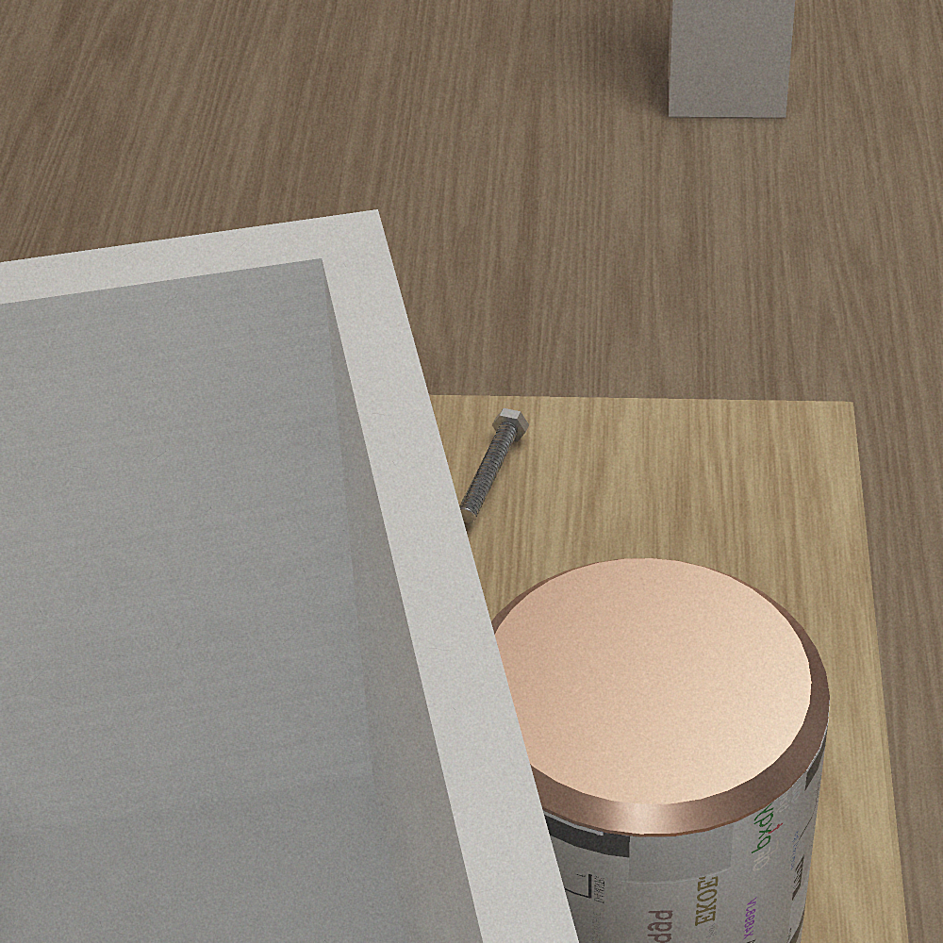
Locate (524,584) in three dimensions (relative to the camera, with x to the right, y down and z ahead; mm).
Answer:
(15, 32, 610)

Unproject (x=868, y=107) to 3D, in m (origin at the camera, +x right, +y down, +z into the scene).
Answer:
(0.360, -0.329, 1.960)

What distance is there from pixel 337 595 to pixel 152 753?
0.221 feet

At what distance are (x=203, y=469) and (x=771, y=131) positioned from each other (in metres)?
1.528

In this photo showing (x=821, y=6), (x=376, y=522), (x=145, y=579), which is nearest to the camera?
(x=376, y=522)

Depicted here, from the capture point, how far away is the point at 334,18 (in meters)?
2.100

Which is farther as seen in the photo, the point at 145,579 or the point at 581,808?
the point at 145,579

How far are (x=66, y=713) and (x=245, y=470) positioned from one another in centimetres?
8.6

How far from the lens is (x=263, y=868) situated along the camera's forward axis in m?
0.538

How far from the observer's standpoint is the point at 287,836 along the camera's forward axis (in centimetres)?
54.4

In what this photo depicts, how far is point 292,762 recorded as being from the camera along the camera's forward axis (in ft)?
1.802

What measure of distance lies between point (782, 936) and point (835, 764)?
0.105 meters

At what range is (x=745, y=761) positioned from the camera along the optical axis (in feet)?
1.382

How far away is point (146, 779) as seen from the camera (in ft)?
1.781

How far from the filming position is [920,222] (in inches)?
72.19

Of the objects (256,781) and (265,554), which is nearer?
(265,554)

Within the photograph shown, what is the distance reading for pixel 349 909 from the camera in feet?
1.732

